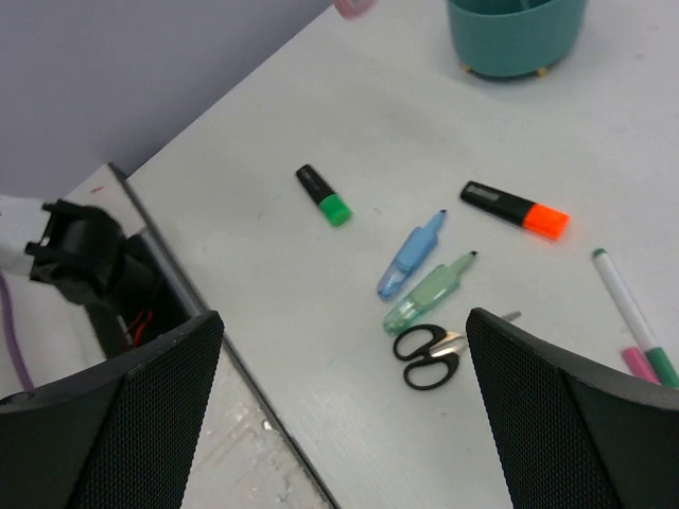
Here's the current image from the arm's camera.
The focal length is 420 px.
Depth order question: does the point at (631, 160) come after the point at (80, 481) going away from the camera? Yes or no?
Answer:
Yes
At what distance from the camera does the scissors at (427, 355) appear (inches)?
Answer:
It's 14.7in away.
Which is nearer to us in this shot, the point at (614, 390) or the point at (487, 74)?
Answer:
Closer: the point at (614, 390)
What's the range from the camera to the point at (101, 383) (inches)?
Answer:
Depth: 3.3in.
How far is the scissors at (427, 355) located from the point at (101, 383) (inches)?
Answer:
It comes to 12.6in.
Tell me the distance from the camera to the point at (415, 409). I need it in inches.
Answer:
I'd say 14.1in.
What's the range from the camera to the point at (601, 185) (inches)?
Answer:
That's 15.6in.
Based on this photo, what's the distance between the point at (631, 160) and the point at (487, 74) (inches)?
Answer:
The distance is about 7.5in.
